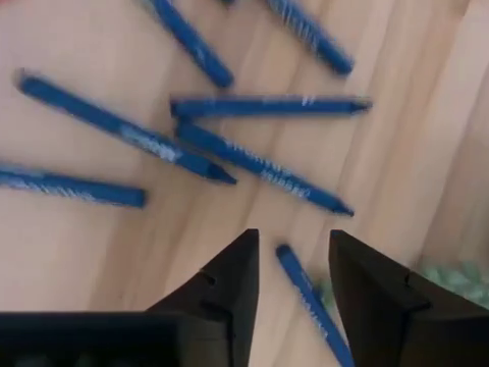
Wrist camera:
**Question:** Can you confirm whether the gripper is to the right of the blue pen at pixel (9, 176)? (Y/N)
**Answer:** Y.

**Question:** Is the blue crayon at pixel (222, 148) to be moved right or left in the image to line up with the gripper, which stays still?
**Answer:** Right.

